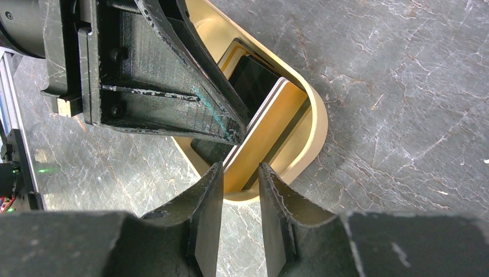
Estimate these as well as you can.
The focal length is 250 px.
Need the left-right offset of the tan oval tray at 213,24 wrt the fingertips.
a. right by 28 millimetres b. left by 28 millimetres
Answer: b
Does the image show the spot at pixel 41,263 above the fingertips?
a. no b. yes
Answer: a
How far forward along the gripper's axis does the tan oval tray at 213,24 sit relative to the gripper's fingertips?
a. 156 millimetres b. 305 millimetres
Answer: a
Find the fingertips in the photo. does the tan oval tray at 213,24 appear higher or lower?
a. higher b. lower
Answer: a
